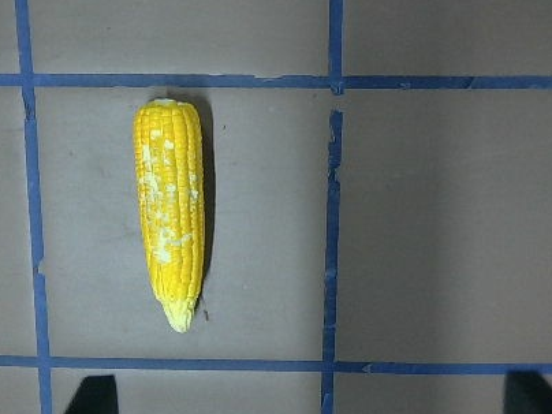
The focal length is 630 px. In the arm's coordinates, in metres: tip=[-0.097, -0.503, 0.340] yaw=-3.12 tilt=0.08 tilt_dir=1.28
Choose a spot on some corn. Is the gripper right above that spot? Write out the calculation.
Corn: at (166, 123)
Spot straight below the gripper: (283, 152)
Gap right in the picture ≈ -0.085 m
Gap up in the picture ≈ 0.029 m
Picture right, in the arm's axes = (cos(yaw), sin(yaw)) = (cos(-3.12), sin(-3.12)) = (-1.000, -0.022)
Picture up, in the arm's axes = (-sin(yaw), cos(yaw)) = (0.022, -1.000)
Move = gap right × picture right + gap up × picture up = -0.085 × (-1.000, -0.022) + 0.029 × (0.022, -1.000) = (0.086, -0.027) m
New position = tip + move = (-0.097, -0.503) + (0.086, -0.027) = (-0.011, -0.530) m
Length of the move = √(0.086² + (-0.027)²) = 0.090 m
Lined up (within 0.02 m)? 0.090 ≥ 0.02, so no
